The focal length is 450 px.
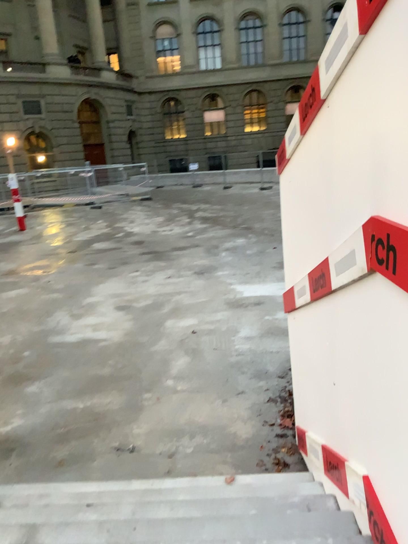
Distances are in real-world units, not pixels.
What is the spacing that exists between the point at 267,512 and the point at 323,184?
4.83ft

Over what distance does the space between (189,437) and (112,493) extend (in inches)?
46.9

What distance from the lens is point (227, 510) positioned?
2.08 metres

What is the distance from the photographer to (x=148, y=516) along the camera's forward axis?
6.69 ft

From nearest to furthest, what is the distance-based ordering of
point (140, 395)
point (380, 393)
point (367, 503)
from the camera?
1. point (380, 393)
2. point (367, 503)
3. point (140, 395)

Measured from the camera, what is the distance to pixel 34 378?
4527 millimetres

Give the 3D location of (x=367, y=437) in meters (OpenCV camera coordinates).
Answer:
(0.55, 0.57, 1.50)

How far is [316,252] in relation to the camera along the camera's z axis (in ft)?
7.90

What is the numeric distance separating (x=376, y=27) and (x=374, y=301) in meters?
0.75

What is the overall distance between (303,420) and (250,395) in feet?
3.92

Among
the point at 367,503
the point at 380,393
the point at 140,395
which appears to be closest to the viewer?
the point at 380,393

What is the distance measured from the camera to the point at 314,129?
78.6 inches

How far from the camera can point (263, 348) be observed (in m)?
4.88

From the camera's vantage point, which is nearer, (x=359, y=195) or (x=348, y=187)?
(x=359, y=195)

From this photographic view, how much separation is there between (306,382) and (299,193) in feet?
3.89

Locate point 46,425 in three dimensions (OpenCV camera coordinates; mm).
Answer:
(-1322, 1344, 3812)

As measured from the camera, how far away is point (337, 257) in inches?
69.0

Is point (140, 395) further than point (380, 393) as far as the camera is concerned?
Yes

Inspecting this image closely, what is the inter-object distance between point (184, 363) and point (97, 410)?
1038 mm

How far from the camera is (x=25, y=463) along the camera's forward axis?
11.0ft

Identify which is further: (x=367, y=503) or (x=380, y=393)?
(x=367, y=503)

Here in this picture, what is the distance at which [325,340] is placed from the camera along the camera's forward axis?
2074mm

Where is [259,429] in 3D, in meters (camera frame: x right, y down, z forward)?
(0.44, 1.28, 3.54)
